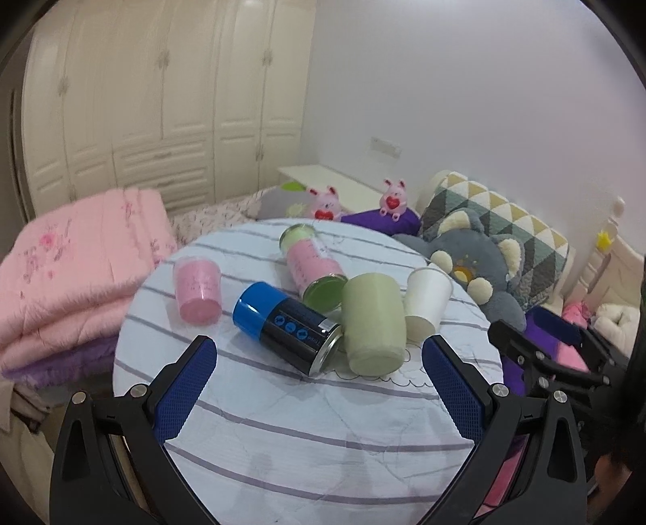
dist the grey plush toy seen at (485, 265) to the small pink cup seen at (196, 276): 0.851 meters
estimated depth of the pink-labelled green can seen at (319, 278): 0.302 meters
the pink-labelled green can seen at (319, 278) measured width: 0.061 meters
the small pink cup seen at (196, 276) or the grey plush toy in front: the small pink cup
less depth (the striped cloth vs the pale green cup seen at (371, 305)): the striped cloth
